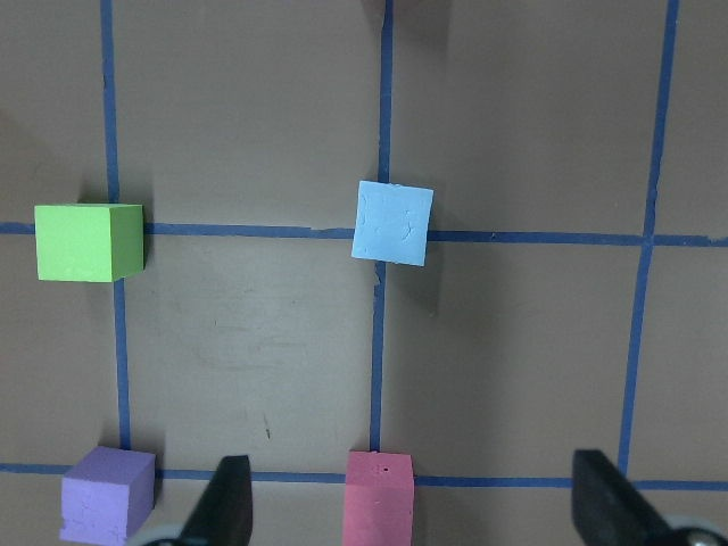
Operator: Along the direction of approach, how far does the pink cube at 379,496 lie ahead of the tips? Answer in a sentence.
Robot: In the gripper's forward direction, the gap from the tips to the pink cube at 379,496 measures 271mm.
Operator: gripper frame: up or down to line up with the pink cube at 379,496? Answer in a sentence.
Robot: In the end effector's frame, pointing straight at the pink cube at 379,496 requires the gripper to move down.
